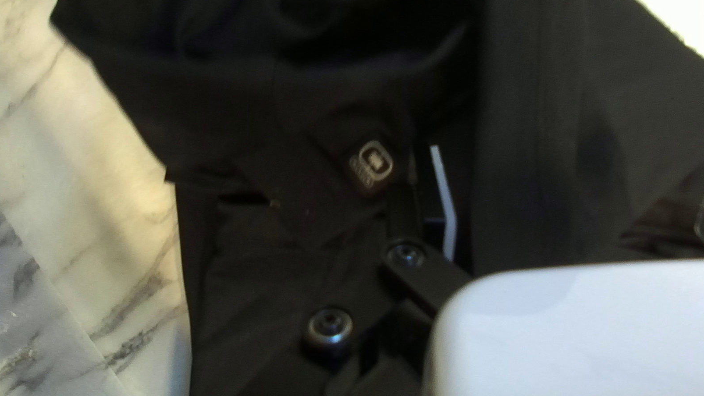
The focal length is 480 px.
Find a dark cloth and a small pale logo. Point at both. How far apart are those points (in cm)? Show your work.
Dark cloth: at (295, 36), depth ≈ 18.7 cm
Small pale logo: at (372, 163), depth ≈ 21.5 cm
Offset across the image ≈ 5.8 cm
Depth offset = 21.5 - 18.7 = 2.8 cm
Total distance = √(offset across the image² + depth offset²) = √(5.8² + 2.8²) = 6.4 cm
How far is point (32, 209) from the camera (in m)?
0.283
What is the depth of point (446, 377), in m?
0.066
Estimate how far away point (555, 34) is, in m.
0.152
